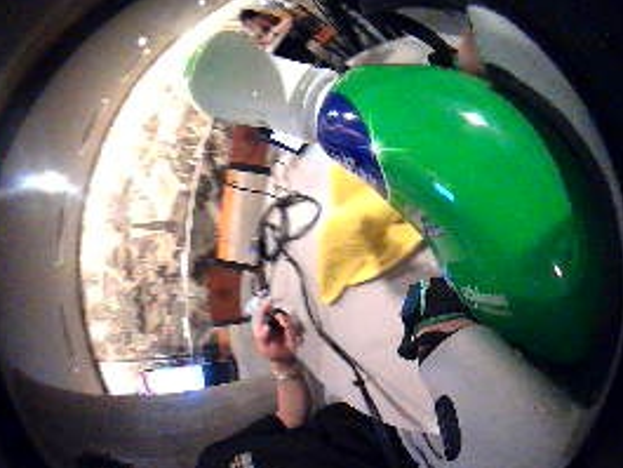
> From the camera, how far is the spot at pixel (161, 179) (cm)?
265.1 cm.
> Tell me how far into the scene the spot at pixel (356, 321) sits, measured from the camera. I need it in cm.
24.2 cm.
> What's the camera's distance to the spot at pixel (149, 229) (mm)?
2481 mm.
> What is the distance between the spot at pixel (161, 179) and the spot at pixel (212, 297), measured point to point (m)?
3.143 m.
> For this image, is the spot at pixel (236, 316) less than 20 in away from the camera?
No.
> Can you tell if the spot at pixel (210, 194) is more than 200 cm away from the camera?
Yes.
